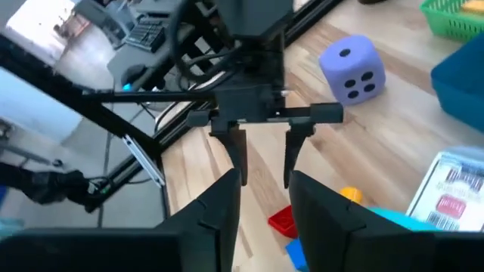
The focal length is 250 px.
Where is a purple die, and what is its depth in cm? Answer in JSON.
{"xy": [350, 60], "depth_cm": 36.3}
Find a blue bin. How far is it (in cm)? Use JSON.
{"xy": [457, 75], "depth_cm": 31.5}
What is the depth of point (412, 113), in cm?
35.4
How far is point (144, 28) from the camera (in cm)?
111.1
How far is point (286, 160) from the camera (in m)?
0.281
